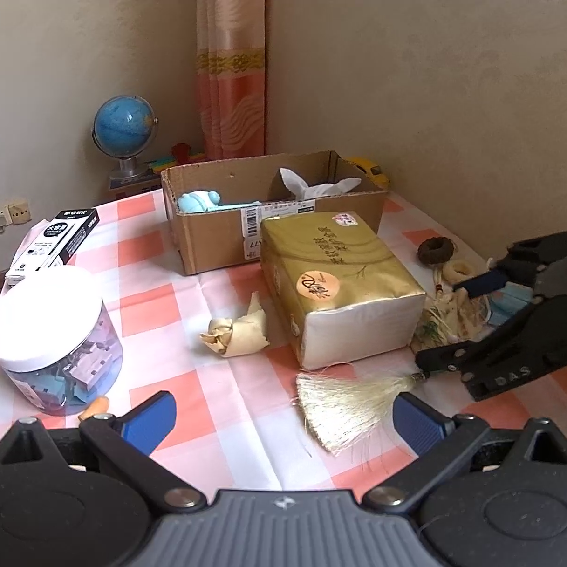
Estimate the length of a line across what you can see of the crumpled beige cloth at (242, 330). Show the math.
Real size ~ 4.9 cm
Opposite edges: (212, 350), (266, 315)
Size in the image = sqrt((266 - 212)**2 + (350 - 315)**2) = 64 px
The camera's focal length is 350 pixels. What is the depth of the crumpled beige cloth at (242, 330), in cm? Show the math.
Depth = focal length * real size / size in the image = 350 * 4.9 / 64 = 26.8 cm
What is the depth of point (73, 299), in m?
0.220
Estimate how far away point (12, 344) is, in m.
0.184
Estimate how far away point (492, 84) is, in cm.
29.3
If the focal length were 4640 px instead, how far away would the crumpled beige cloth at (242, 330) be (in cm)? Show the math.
Depth = focal length * real size / size in the image = 4640 * 4.9 / 64 = 355.2 cm
